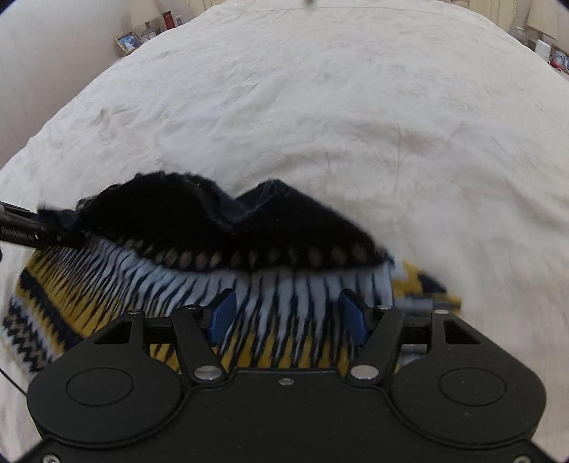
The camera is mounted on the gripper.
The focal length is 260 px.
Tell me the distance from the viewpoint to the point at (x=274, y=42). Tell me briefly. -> It's 0.470 metres away.
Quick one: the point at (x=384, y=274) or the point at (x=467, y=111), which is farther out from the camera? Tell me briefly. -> My answer is the point at (x=467, y=111).
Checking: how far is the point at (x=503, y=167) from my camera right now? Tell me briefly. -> 0.199 metres from the camera.
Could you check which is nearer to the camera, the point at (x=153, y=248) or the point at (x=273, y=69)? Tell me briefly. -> The point at (x=153, y=248) is nearer the lens.
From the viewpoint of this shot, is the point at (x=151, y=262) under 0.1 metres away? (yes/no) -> no
